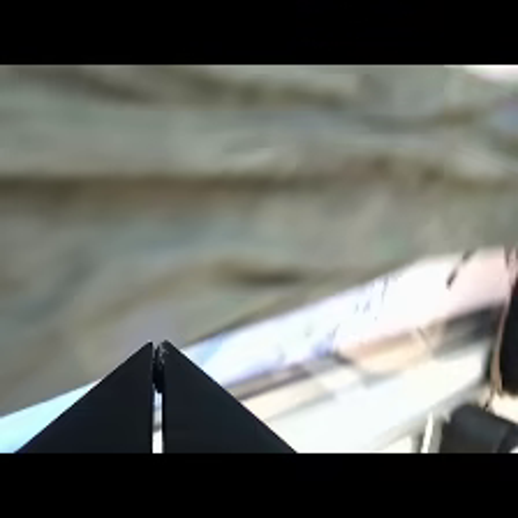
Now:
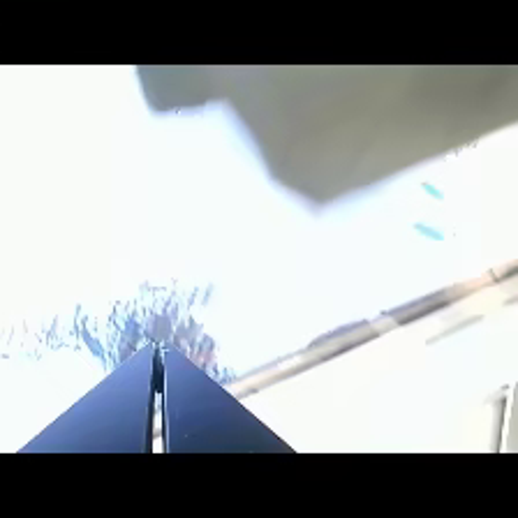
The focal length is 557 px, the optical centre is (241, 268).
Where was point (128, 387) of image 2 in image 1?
on the gripper
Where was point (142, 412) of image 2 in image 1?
on the gripper
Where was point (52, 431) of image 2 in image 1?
on the gripper
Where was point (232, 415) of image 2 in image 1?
on the gripper
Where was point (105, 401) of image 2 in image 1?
on the gripper
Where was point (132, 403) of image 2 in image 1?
on the gripper
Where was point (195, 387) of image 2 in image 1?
on the gripper
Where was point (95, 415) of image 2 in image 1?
on the gripper
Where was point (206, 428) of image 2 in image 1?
on the gripper
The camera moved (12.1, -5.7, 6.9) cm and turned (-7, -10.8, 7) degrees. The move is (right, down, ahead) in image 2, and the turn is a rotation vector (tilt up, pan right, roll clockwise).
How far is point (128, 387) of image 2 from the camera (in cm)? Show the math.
Match in image 1: it moves with the camera, so can't triangulate
Depth by eye: about 12.7 cm
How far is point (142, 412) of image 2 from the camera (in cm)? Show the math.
Match in image 1: it moves with the camera, so can't triangulate
Depth by eye: about 12.4 cm
